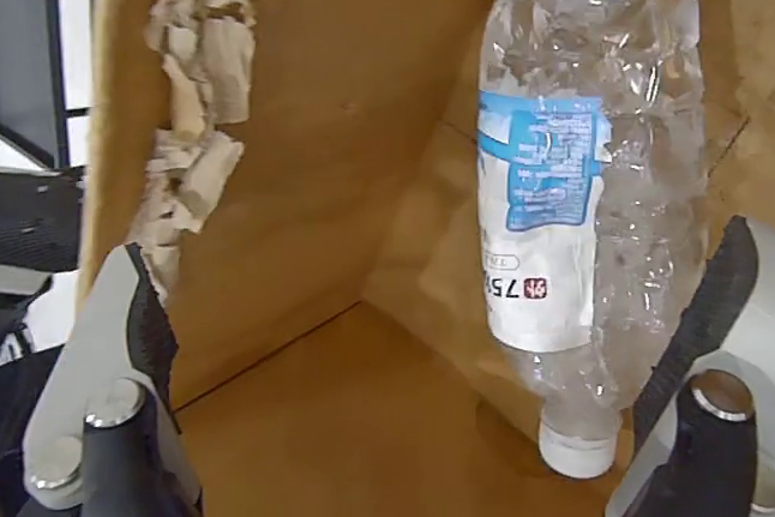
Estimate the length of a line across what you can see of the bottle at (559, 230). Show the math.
True size ≈ 7.7 cm
Endpoints: (481, 232), (703, 229)
Apparent size = √((703 − 481)² + (232 − 229)²) = 222 px
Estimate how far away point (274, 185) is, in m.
0.188
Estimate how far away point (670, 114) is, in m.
0.179
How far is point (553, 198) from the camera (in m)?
0.189
